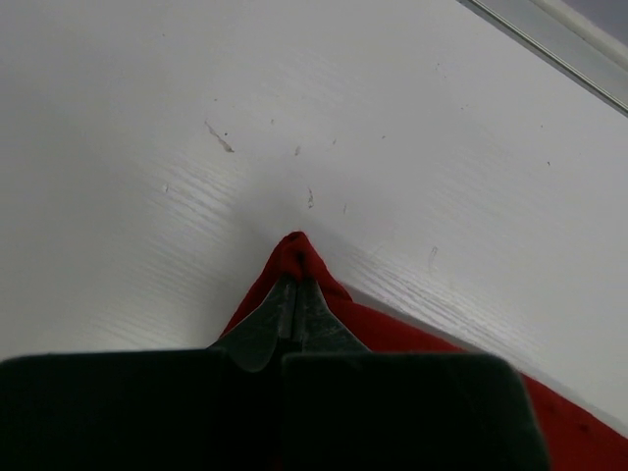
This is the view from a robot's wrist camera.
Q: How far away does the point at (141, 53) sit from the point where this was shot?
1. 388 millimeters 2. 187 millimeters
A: 2.
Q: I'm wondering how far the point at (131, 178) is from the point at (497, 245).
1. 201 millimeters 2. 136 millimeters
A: 1.
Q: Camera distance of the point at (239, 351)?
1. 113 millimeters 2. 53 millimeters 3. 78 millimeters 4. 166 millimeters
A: 3.
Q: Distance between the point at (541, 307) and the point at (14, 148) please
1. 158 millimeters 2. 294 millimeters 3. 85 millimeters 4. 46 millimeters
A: 2.
